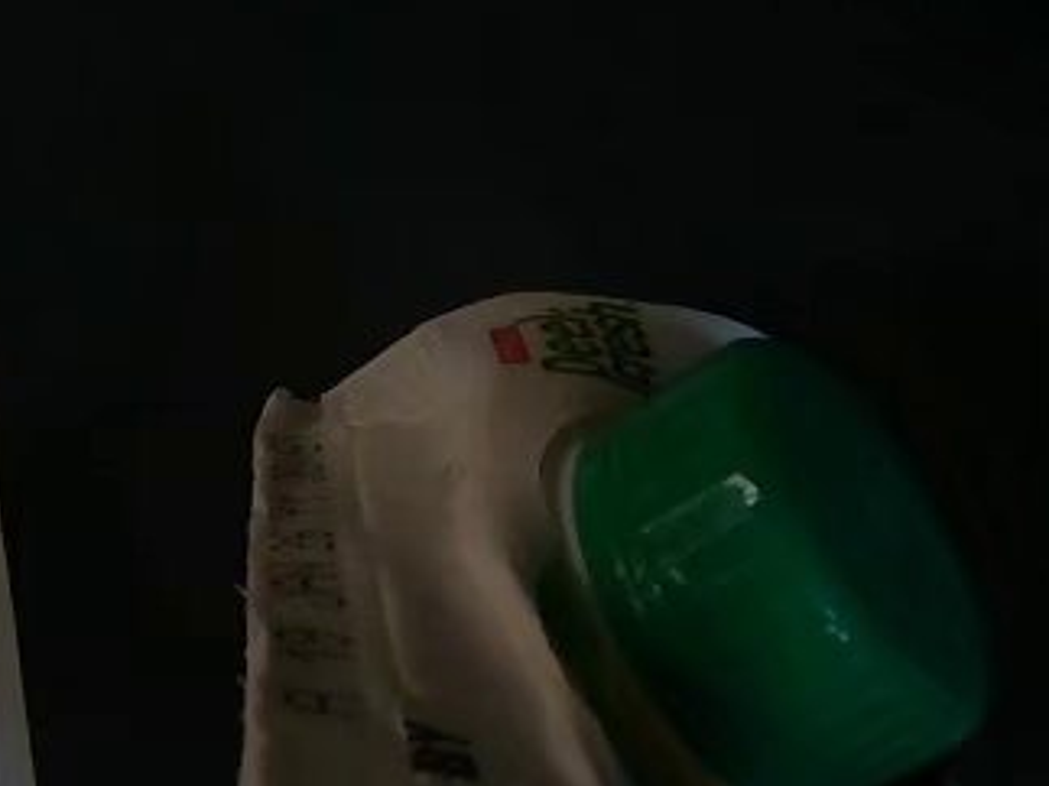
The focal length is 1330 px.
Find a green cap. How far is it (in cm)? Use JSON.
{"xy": [774, 576], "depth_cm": 6.5}
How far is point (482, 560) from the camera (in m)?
0.072
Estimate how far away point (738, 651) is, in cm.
6.7
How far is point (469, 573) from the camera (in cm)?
7.2
